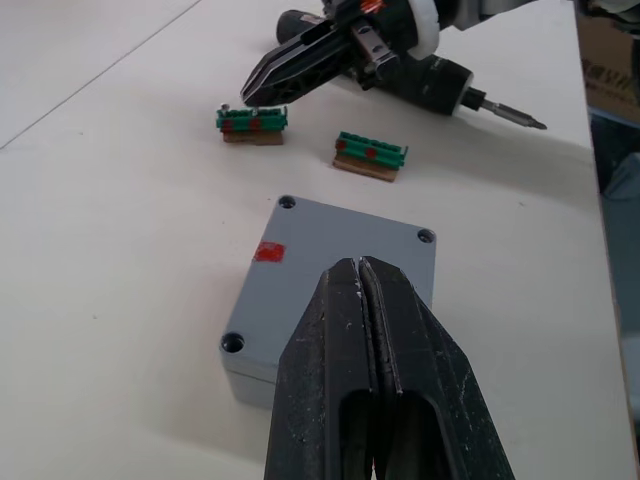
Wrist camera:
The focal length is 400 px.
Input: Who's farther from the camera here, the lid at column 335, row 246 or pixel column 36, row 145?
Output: Pixel column 36, row 145
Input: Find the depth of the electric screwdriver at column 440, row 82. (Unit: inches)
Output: 11.7 in
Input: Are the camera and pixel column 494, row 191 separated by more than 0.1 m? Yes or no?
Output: Yes
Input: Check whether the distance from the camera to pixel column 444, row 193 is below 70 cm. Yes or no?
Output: Yes
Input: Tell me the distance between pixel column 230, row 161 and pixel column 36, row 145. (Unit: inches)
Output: 5.1 in
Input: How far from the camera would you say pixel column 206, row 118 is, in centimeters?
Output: 28.7 cm
